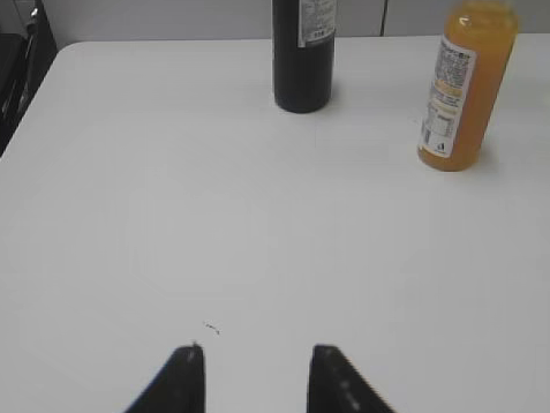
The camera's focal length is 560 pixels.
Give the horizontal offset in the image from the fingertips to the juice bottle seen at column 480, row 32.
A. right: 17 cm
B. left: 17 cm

A. right: 17 cm

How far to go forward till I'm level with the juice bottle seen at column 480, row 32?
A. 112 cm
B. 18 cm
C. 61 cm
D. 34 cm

D. 34 cm

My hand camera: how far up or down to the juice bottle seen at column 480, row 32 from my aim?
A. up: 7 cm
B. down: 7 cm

A. up: 7 cm

